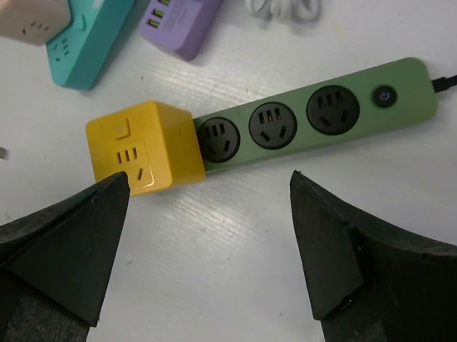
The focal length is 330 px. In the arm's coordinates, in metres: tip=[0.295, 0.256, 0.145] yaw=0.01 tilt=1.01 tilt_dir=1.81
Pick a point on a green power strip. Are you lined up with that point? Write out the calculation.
Green power strip: at (387, 97)
Going straight down, the gripper lands at: (268, 176)
Gap right in the image: about 0.090 m
Gap up in the image: about 0.056 m
Image right, in the arm's axes = (cos(yaw), sin(yaw)) = (cos(0.01), sin(0.01)) = (1.000, 0.010)
Image up, in the arm's axes = (-sin(yaw), cos(yaw)) = (-0.010, 1.000)
Move = gap right * image right + gap up * image up = 0.090 * (1.000, 0.010) + 0.056 * (-0.010, 1.000) = (0.089, 0.057) m
Target = tip + move = (0.295, 0.256) + (0.089, 0.057) = (0.384, 0.313) m
Distance to move = sqrt(0.089^2 + 0.057^2) = 0.106 m
Lined up (within 0.02 m)? 0.106 >= 0.02, so no
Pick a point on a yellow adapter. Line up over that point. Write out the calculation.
Yellow adapter: at (147, 140)
Going straight down, the gripper lands at: (268, 176)
Gap right in the image: about -0.059 m
Gap up in the image: about 0.025 m
Image right, in the arm's axes = (cos(yaw), sin(yaw)) = (cos(0.01), sin(0.01)) = (1.000, 0.010)
Image up, in the arm's axes = (-sin(yaw), cos(yaw)) = (-0.010, 1.000)
Move = gap right * image right + gap up * image up = -0.059 * (1.000, 0.010) + 0.025 * (-0.010, 1.000) = (-0.059, 0.024) m
Target = tip + move = (0.295, 0.256) + (-0.059, 0.024) = (0.236, 0.280) m
Distance to move = sqrt((-0.059)^2 + 0.024^2) = 0.064 m
Lined up before the move (within 0.02 m)? 0.064 >= 0.02, so no
